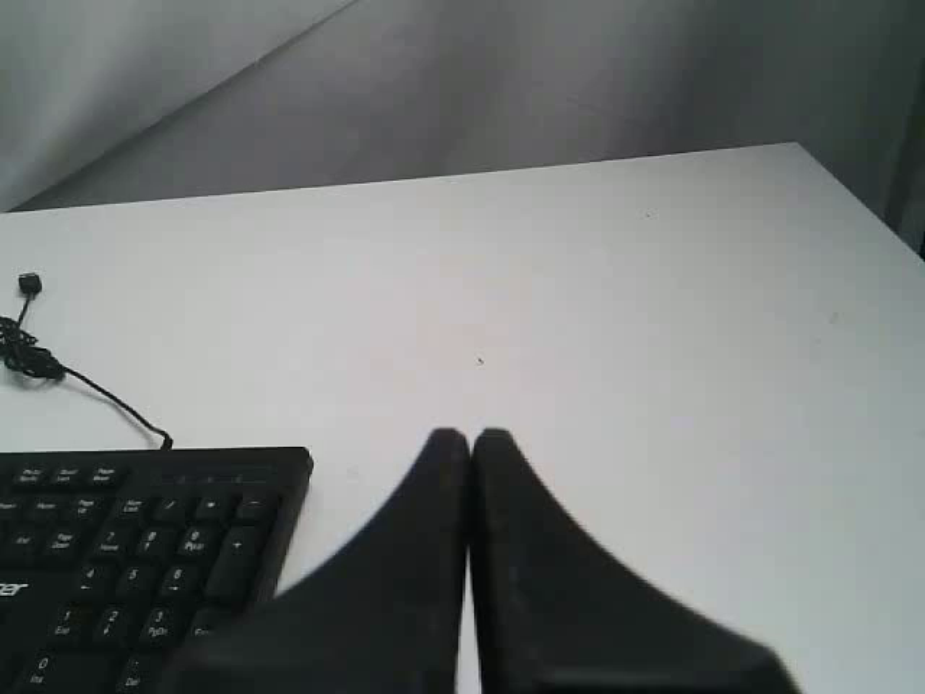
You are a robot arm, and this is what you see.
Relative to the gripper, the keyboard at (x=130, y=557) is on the left.
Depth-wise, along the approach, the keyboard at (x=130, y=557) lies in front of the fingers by 15.5 centimetres.
